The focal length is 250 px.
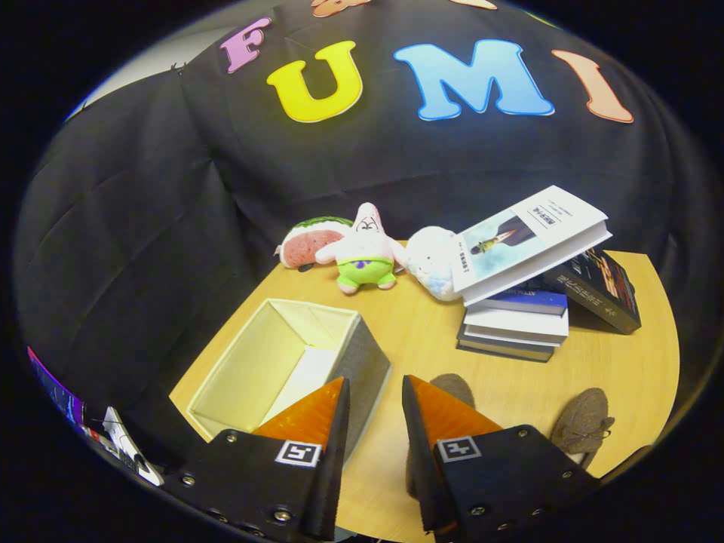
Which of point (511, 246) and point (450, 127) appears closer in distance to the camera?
point (511, 246)

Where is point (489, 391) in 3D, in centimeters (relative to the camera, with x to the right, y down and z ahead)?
(19.3, 20.9, 30.0)

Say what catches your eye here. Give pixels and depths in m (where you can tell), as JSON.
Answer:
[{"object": "dark book", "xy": [598, 286]}, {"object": "pink starfish", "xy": [364, 253], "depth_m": 0.538}, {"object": "round wooden table", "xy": [424, 331], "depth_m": 0.442}, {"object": "watermelon slice", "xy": [308, 241], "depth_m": 0.687}, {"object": "open storage box", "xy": [364, 355], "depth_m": 0.315}]

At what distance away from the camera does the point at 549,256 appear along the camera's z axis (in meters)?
0.252

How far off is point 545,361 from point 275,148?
102.8 centimetres

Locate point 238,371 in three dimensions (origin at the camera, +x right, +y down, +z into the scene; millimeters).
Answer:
(-202, 182, 334)

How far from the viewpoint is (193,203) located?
882 mm

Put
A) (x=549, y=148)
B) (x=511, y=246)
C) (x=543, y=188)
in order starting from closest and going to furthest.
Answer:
(x=511, y=246) → (x=549, y=148) → (x=543, y=188)

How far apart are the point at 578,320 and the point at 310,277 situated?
0.694 metres

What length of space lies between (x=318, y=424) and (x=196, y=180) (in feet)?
3.996

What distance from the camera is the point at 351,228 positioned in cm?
64.3

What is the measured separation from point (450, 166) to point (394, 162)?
0.160 meters

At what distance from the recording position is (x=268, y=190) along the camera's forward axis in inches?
35.65

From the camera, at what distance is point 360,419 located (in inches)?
12.13

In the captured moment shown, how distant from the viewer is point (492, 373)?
12.66 inches

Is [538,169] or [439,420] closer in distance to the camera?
[439,420]

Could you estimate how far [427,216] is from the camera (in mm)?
710

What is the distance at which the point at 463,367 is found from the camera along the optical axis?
1.158ft
